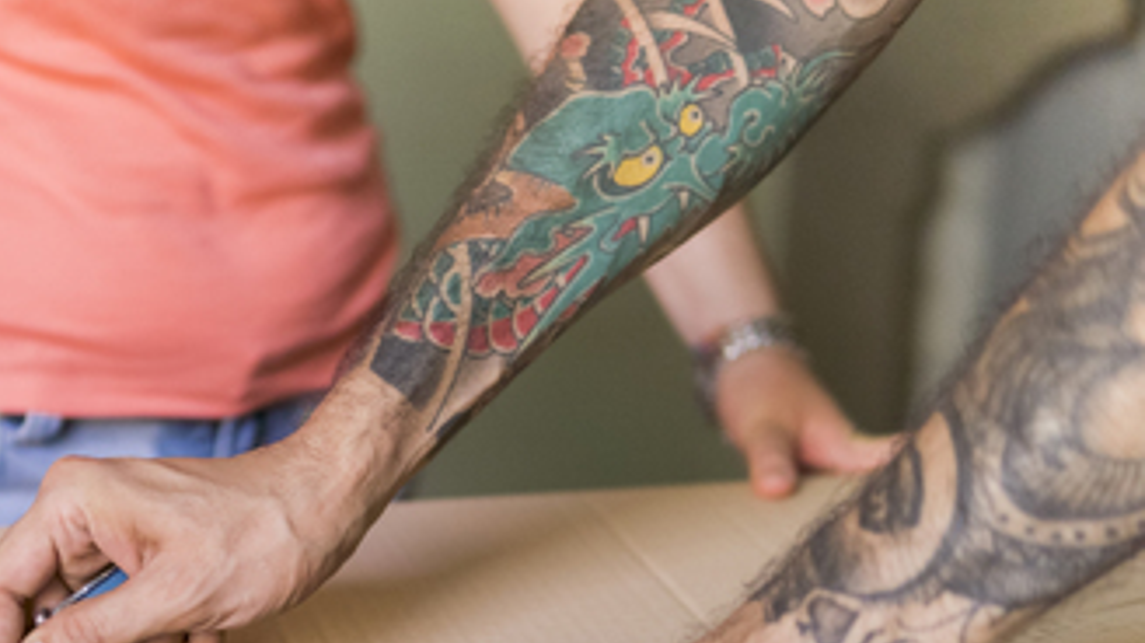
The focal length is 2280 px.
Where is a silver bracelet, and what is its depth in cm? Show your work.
Position in the image: (734, 351)
Opposite edges: (696, 386), (787, 316)
Span in pixels = √((787 − 696)² + (386 − 316)²) = 115 px
Real span ≈ 6.5 cm
Depth = focal length × real span / span in pixels = 2280 × 6.5 / 115 = 128.9 cm
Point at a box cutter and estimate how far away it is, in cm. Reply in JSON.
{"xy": [40, 620], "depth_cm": 96.1}
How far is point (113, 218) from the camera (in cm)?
113.5
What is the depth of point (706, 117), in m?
1.028
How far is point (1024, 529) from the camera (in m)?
0.799
